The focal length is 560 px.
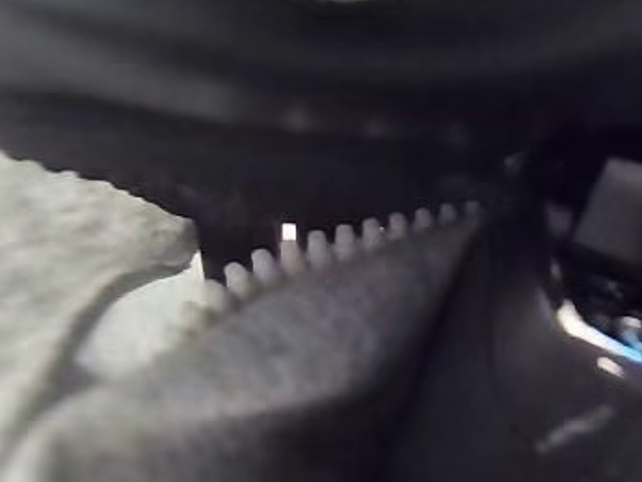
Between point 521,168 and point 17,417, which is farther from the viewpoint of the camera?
point 17,417

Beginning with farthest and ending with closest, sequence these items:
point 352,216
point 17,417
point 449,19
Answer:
point 17,417 > point 352,216 > point 449,19

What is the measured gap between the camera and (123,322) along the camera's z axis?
111 mm

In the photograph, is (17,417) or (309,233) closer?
(309,233)

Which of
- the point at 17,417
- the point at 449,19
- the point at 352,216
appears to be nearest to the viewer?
the point at 449,19

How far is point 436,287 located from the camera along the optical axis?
77 millimetres

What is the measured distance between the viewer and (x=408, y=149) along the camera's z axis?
7.0 cm

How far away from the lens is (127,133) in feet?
0.231

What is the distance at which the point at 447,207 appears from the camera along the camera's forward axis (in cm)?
7.7

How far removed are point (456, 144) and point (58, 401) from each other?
0.091m

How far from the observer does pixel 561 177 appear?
67 mm

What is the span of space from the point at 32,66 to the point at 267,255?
0.112ft

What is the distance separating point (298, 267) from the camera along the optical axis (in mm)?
80

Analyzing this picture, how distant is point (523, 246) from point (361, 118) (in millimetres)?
24

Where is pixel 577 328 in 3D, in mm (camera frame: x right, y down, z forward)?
(28, 9, 57)

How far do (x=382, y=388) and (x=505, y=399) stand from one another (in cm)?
1.9

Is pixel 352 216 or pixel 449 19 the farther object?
pixel 352 216

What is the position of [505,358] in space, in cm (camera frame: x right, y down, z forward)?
(2.1, 1.4, 6.2)

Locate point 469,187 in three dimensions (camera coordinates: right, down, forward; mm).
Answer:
(20, -7, 73)

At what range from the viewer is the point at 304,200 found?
77mm

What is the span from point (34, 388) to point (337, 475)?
0.071m

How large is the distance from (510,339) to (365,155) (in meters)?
0.029

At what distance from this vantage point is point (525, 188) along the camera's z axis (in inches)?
2.75
